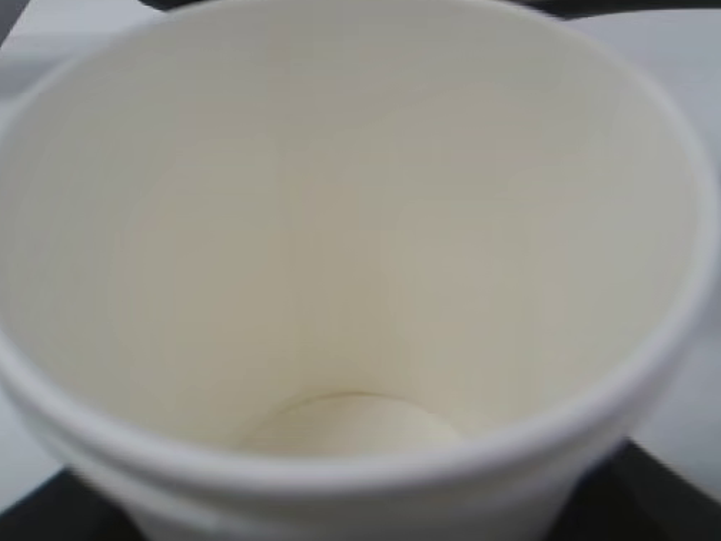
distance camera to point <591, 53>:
8.4 cm.
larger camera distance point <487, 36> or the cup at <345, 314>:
The cup at <345, 314>.
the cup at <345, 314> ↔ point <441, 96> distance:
5.1 cm.
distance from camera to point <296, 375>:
14.7 cm.
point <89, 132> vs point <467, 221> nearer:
Point <89, 132>.
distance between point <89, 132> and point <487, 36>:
5.2 cm.
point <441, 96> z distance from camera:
10.2 cm.
